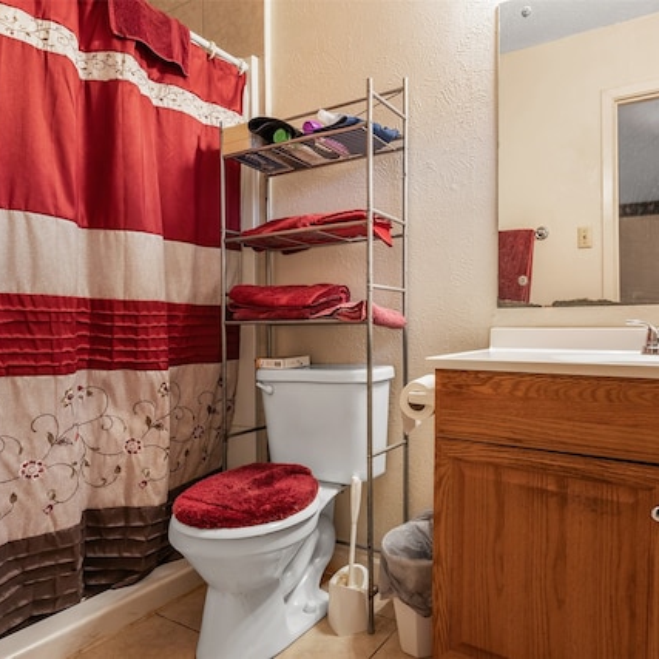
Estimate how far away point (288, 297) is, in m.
1.560
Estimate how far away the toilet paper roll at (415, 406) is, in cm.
126.8
